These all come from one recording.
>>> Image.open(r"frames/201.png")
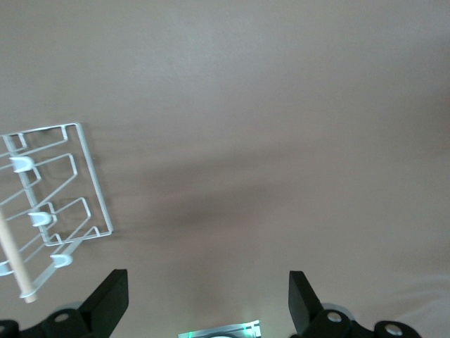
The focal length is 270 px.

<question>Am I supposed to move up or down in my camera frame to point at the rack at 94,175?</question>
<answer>up</answer>
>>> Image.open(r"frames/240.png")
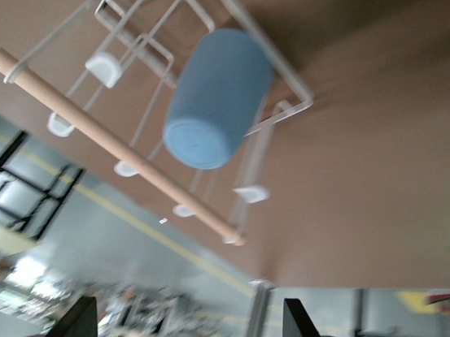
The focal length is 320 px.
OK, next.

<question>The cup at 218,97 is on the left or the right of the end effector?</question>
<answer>right</answer>
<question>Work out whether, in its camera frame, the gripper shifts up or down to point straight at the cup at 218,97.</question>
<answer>up</answer>
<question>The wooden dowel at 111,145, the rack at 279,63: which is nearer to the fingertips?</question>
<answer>the wooden dowel</answer>
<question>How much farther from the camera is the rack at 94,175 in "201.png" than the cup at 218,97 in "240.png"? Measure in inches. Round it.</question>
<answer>11 in</answer>
